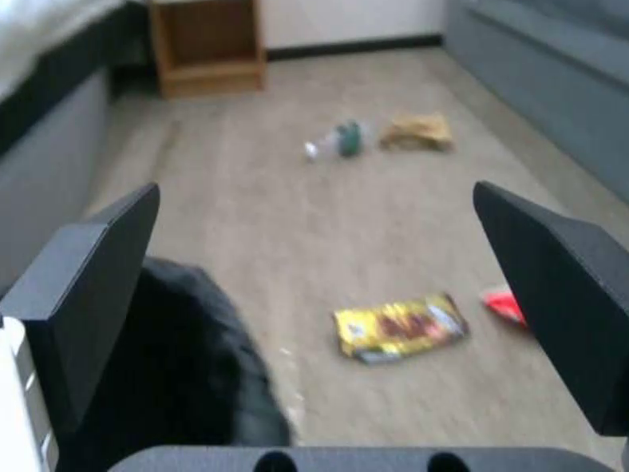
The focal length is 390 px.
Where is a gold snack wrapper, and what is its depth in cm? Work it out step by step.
Pixel: (399, 327)
Edge pixels: (338, 340), (465, 319)
Span in pixels = sqrt((465 - 338)**2 + (340 - 319)**2) = 129 px
Real span ~ 20.5 cm
Distance = focal length * real span / span in pixels = 390 * 20.5 / 129 = 62.0 cm
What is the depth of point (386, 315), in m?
0.63
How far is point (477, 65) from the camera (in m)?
1.44
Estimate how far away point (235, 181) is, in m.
1.02
